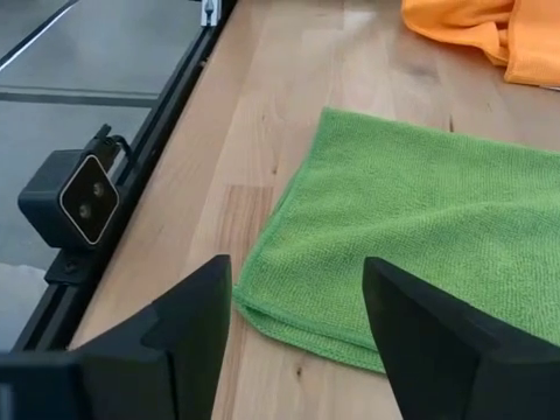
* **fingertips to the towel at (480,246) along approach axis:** 10.9cm
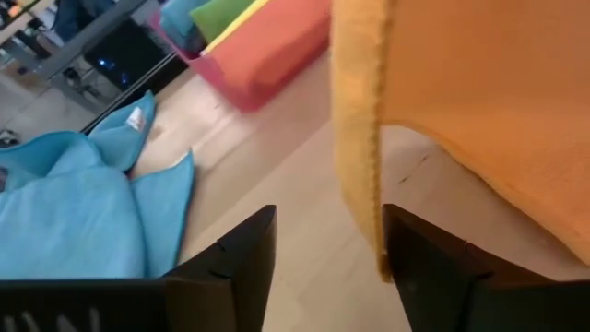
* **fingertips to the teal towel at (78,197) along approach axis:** 13.5cm
